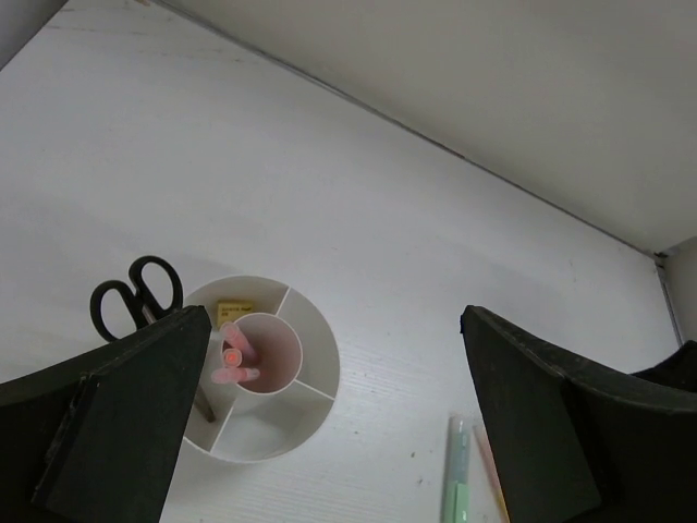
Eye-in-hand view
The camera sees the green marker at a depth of 44.9 cm.
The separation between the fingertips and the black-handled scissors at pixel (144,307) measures 19.6 cm.
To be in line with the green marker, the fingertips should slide 11.7 cm to the right.
